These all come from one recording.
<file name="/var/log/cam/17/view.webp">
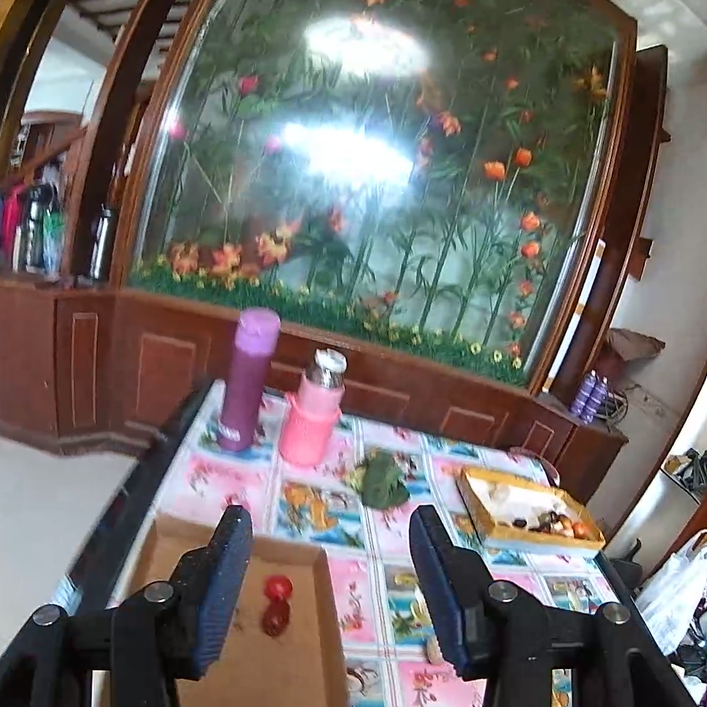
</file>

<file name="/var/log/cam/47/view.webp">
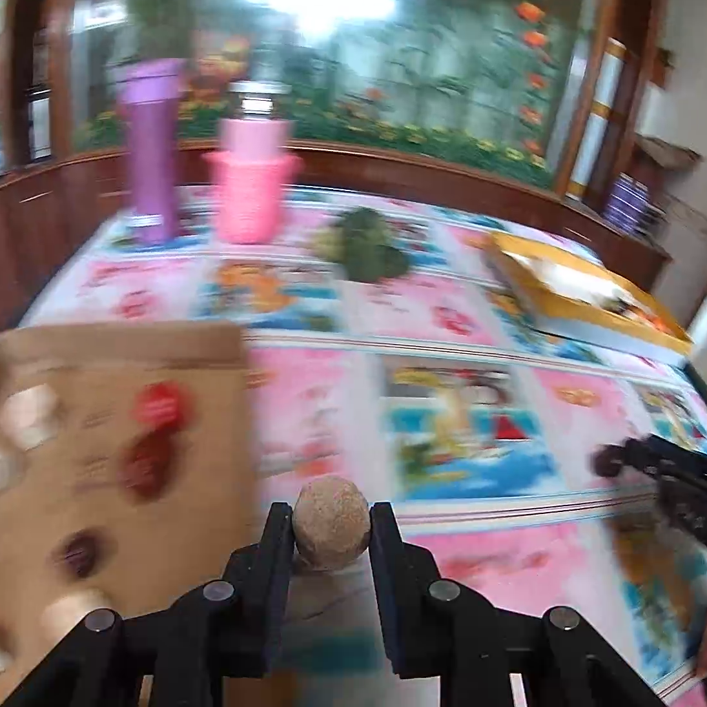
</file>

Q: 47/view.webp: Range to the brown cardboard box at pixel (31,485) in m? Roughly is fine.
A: 0.18 meters
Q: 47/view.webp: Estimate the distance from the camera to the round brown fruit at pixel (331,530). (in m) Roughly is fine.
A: 0.11 meters
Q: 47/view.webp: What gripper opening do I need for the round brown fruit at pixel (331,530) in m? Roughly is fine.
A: 0.02 meters
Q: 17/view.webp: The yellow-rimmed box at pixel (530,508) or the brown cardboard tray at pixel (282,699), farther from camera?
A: the yellow-rimmed box
